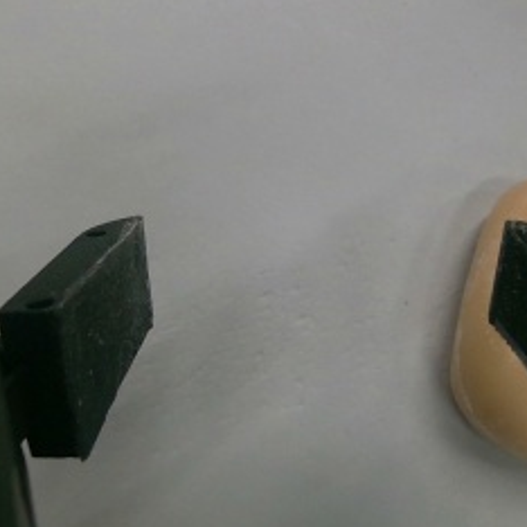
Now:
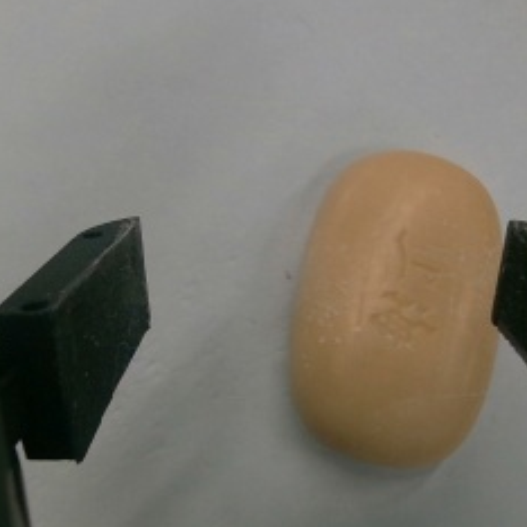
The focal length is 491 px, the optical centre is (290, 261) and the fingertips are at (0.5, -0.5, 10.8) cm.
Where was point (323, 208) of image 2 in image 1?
[490, 221]
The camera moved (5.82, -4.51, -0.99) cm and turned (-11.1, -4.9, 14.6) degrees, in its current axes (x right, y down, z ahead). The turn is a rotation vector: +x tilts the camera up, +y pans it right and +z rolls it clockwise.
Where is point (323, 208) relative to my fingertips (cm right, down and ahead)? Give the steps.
In image 1: (490, 221)
Lens distortion: small
Corrected for the turn = (490, 221) rotated by (11.1, 4.9, -14.6) degrees = (520, 60)
Parallax in x = 520 − 323 = 197 px
Pixels from centre = 520 − 290 = 230 px
Depth = (focal length × move right − pixels from centre × move ahead) / parallax = (491 × 5.82 − 230 × (-0.99)) / 197 = (2857.62 − (-227.7)) / 197 = 3085.32 / 197 = 15.7 cm
Right of the camera = (x − centre x) × depth / focal length = (323 − 290) × 15.7 / 491 = 1.1 cm
Down from the camera = (y − centre y) × depth / focal length = (208 − 261) × 15.7 / 491 = -1.7 cm
Offset = (right, down, depth) − fingertips = (1.1, -1.7, 15.7) − (0.5, -0.5, 10.8) = (0.6, -1.2, 4.9) cm
Between the fingers? no
